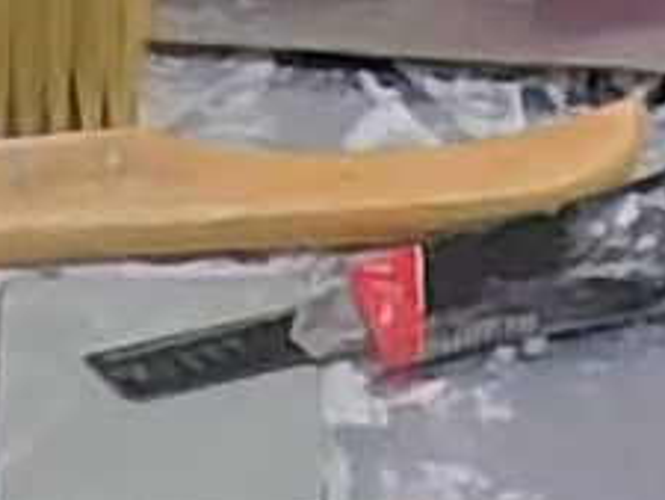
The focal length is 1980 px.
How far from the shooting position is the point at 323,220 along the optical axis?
0.542m

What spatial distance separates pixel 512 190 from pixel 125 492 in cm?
13.9

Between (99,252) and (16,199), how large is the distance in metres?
0.028

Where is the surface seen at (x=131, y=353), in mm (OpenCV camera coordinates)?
(-53, 27, 518)

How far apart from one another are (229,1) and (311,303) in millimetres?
115

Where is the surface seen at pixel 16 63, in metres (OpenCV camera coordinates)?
(-0.090, -0.053, 0.561)

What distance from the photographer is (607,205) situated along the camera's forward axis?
0.541 m

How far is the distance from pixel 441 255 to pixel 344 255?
3.0cm

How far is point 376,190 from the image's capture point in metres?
0.546

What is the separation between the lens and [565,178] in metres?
0.554

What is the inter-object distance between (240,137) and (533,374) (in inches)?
4.48

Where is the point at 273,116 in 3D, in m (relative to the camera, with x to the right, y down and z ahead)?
(-0.017, -0.039, 0.583)

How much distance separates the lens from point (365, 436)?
51.7 centimetres

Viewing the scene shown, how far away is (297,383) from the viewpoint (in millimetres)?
520

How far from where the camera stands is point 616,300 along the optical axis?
1.751 feet

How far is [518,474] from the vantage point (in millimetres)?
513

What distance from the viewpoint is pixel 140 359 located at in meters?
0.517

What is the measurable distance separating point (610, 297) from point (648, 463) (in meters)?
0.046
